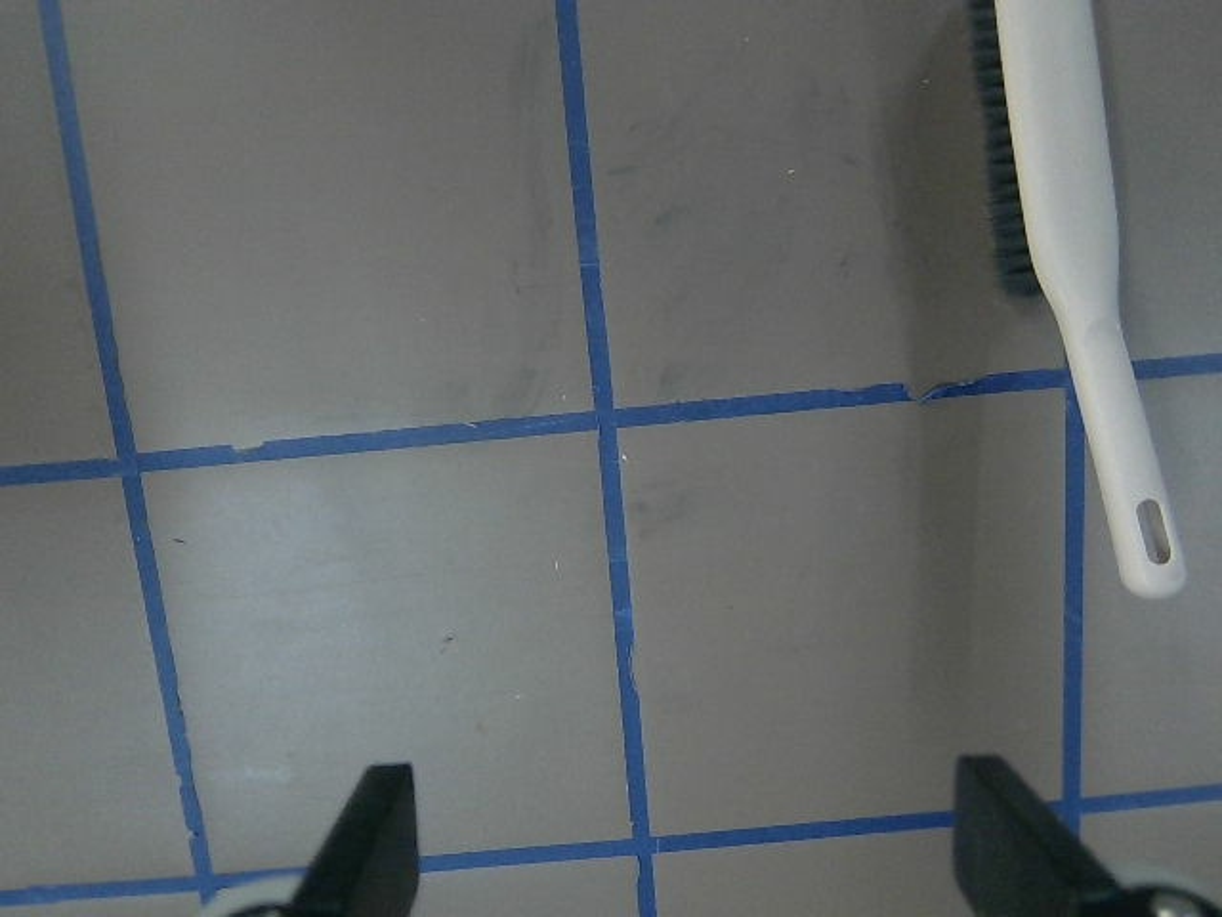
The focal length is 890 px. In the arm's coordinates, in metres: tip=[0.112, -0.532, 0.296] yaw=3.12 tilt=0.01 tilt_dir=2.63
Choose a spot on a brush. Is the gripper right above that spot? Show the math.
Brush: at (1033, 46)
Going straight down, the gripper lands at: (636, 511)
Gap right in the picture ~ 0.170 m
Gap up in the picture ~ 0.203 m
Picture right, in the arm's axes = (cos(yaw), sin(yaw)) = (cos(3.12), sin(3.12)) = (-1.000, 0.022)
Picture up, in the arm's axes = (-sin(yaw), cos(yaw)) = (-0.022, -1.000)
Move = gap right * picture right + gap up * picture up = 0.170 * (-1.000, 0.022) + 0.203 * (-0.022, -1.000) = (-0.174, -0.199) m
Goal = tip + move = (0.112, -0.532) + (-0.174, -0.199) = (-0.062, -0.731) m
Length of the move = sqrt((-0.174)**2 + (-0.199)**2) = 0.264 m
Lined up (within 0.02 m)? 0.264 >= 0.02, so no
